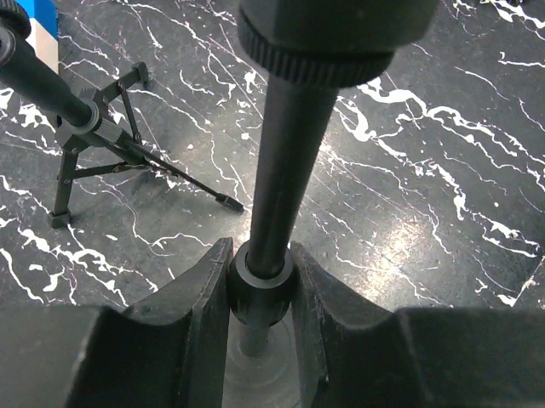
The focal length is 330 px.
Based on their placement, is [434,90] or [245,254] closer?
[245,254]

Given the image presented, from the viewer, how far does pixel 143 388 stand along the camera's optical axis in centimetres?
4.5

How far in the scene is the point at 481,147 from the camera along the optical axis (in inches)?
11.14

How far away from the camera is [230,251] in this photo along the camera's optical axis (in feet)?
0.419

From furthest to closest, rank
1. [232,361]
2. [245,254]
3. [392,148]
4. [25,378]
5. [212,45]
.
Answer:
1. [212,45]
2. [392,148]
3. [232,361]
4. [245,254]
5. [25,378]

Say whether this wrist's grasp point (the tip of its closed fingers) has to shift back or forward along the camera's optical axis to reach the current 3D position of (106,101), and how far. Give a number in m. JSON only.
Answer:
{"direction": "forward", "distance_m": 0.066}

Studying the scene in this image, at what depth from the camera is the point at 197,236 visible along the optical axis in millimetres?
280

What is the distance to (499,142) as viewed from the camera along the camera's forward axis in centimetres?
28.3

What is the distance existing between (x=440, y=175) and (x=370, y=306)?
244 mm

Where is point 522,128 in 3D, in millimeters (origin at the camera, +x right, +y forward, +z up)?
(221, 284, 68)

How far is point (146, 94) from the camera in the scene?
0.303 metres

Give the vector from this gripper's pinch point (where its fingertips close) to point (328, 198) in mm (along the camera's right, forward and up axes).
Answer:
(54, 132, 25)

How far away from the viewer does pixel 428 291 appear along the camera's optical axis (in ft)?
0.871

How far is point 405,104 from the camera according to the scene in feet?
0.957

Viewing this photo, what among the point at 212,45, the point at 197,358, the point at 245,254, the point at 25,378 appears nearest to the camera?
the point at 25,378

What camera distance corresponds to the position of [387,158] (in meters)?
0.285

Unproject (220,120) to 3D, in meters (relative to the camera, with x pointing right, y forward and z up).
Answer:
(-0.040, 0.296, 0.077)

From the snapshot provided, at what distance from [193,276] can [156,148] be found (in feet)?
0.729

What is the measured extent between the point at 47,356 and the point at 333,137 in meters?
0.280

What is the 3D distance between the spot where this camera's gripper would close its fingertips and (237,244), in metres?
0.131

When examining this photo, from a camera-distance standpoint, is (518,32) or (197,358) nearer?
(197,358)

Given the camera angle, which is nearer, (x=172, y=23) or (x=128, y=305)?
(x=128, y=305)

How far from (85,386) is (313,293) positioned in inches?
2.46

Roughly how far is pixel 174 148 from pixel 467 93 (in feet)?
0.861

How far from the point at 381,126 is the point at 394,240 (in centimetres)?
10.0

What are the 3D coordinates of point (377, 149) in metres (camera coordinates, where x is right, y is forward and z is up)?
(0.096, 0.286, 0.050)

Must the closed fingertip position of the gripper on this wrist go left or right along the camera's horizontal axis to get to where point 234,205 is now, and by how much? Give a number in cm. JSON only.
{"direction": "left", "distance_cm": 2.3}
